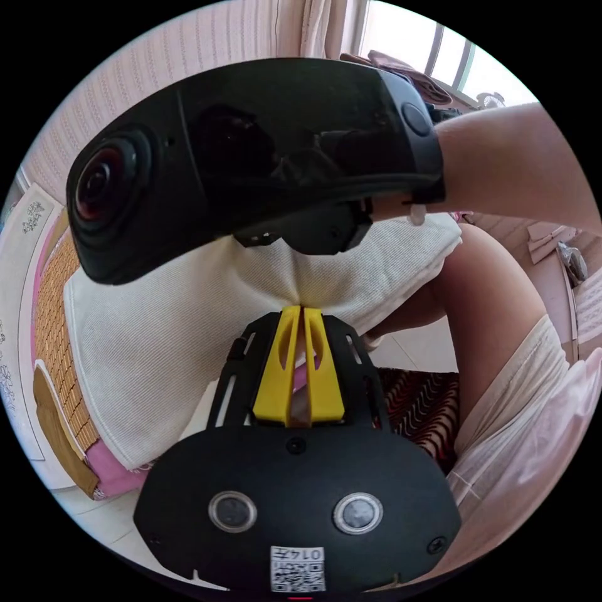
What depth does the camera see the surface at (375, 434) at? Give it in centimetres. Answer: 4.7cm.
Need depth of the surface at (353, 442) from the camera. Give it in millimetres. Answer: 46mm.
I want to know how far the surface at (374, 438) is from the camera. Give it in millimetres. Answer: 46mm.
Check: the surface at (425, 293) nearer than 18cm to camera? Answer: No.
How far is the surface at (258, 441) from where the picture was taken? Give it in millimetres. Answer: 46mm.
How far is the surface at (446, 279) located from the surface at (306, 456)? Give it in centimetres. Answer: 38.6cm.
